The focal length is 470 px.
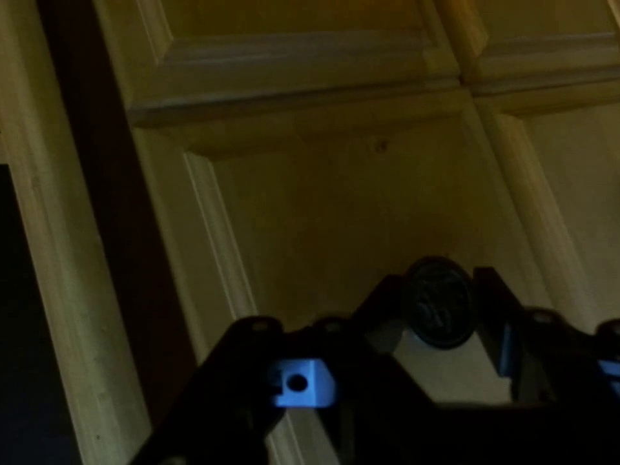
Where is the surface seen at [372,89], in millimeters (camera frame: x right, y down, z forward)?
(26, -60, 197)

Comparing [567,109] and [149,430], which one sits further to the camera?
[567,109]

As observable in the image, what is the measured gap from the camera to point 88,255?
0.142m

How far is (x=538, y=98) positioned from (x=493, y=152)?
0.170ft

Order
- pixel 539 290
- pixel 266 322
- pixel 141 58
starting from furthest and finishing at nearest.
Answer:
pixel 539 290 > pixel 141 58 > pixel 266 322

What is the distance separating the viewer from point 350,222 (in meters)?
0.174

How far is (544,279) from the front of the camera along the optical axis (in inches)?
8.11

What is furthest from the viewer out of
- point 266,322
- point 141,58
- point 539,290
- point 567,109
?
point 567,109

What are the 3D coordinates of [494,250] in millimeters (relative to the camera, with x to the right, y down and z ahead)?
(79, 8, 196)

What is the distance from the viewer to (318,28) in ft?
0.614

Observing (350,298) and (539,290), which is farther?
(539,290)

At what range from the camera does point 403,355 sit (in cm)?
17.4

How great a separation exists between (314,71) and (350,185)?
0.048m

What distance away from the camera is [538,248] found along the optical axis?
21.0 cm

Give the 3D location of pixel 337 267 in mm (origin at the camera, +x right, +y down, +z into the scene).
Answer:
(10, 12, 167)

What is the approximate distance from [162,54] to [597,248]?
20.8cm

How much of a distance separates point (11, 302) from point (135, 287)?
10.4 centimetres

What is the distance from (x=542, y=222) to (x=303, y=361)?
0.152 meters

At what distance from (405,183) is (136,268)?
0.103 metres

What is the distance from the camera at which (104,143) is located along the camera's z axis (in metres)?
0.157

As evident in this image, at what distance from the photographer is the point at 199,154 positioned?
0.541 feet

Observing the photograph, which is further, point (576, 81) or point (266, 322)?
point (576, 81)

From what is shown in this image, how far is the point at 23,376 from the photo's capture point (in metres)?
0.212
